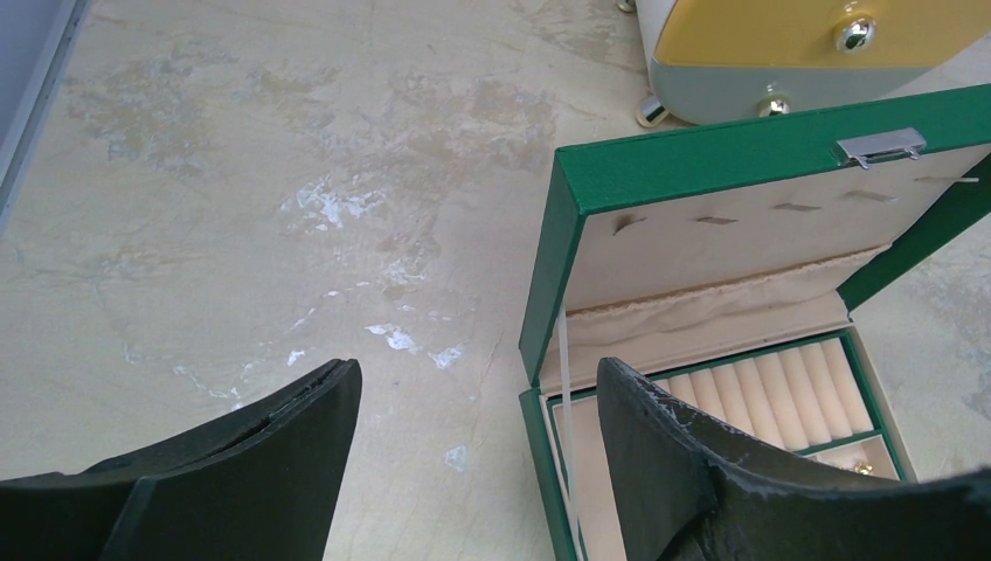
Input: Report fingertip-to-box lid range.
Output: 0.112 m
